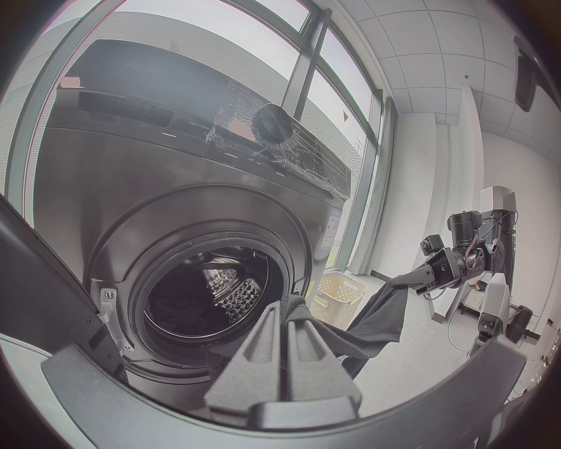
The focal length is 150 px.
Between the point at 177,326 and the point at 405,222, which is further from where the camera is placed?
the point at 405,222

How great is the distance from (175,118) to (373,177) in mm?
2364

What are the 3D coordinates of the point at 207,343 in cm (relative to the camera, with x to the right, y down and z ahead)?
(-17.8, 29.6, 29.3)

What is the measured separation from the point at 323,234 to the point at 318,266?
0.091m

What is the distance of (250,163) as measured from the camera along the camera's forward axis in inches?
7.63

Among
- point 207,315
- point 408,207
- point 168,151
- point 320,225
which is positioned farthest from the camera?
point 408,207

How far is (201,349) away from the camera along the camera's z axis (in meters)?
0.267

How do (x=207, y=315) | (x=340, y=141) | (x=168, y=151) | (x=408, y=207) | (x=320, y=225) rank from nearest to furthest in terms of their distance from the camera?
(x=168, y=151)
(x=320, y=225)
(x=207, y=315)
(x=340, y=141)
(x=408, y=207)

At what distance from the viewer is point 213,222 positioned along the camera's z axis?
0.638ft

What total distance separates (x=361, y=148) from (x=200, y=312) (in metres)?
2.250

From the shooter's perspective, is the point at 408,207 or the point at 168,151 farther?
the point at 408,207

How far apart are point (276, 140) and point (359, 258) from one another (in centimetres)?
216.7

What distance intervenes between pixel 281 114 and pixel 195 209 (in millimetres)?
182

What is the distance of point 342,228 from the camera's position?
6.217 feet

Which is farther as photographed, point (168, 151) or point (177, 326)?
point (177, 326)

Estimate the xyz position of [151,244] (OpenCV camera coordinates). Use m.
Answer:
(-0.152, 0.025, 0.147)

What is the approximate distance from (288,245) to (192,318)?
0.360 metres

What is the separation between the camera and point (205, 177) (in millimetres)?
165

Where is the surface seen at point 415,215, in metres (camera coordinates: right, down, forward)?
(1.929, -0.115, 1.702)

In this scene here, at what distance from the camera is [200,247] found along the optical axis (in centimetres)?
18.7

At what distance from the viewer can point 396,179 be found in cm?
186.7

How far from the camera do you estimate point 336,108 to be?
1.232 m

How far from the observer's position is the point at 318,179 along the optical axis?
28.5 centimetres
